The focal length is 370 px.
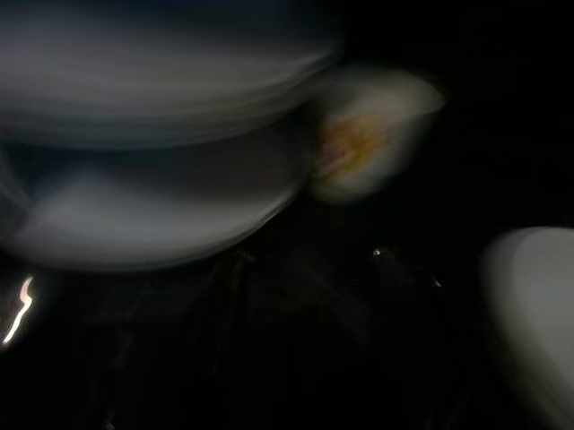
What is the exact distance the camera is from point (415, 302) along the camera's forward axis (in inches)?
3.29

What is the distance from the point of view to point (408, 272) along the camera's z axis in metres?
0.093

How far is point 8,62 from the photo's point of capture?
121 mm

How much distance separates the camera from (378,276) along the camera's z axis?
0.098 meters

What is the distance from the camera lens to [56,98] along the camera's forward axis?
124 millimetres

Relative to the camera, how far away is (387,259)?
101mm

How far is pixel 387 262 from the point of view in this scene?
100 millimetres

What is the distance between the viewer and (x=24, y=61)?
0.397ft
